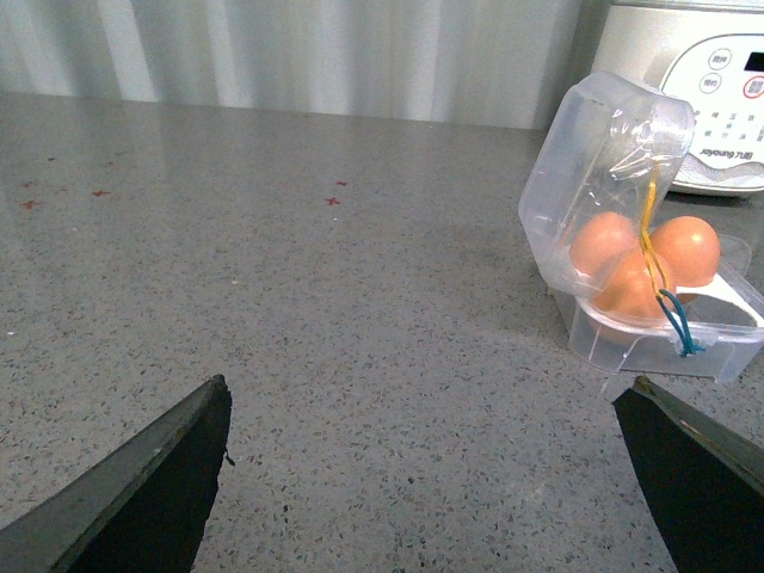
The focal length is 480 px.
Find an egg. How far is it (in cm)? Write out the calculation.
Position in the image: (685, 241)
Endpoints: (671, 220), (711, 279)
Apparent span = √((711 − 671)² + (279 − 220)²) = 71 px
Physical span ≈ 4.1 cm
Depth = focal length × physical span ÷ apparent span = 480 × 4.1 ÷ 71 = 27.7 cm
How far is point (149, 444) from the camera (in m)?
0.08
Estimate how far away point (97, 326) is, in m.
0.27
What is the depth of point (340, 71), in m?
0.71
